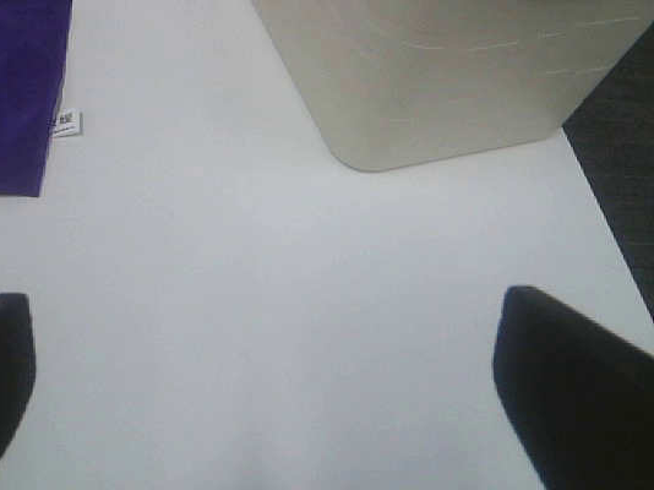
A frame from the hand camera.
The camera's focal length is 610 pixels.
To be in line with the beige bin at column 432, row 37, the fingertips should slide 0.101 m to the right.
For the fingertips to be even with the beige bin at column 432, row 37, the arm must advance 0.247 m.
